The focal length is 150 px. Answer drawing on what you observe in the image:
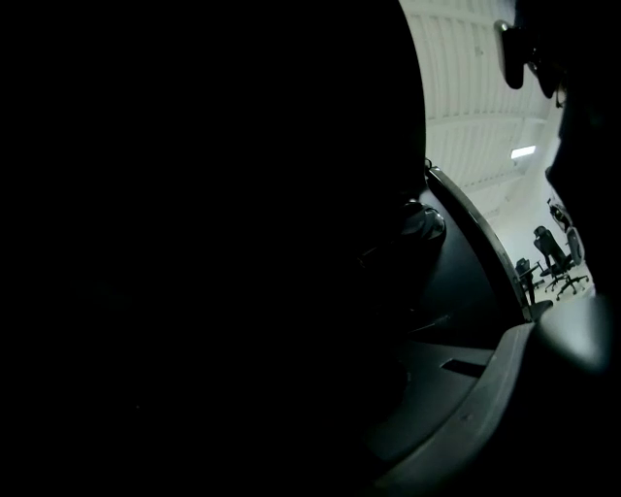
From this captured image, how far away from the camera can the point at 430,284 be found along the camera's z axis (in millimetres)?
96
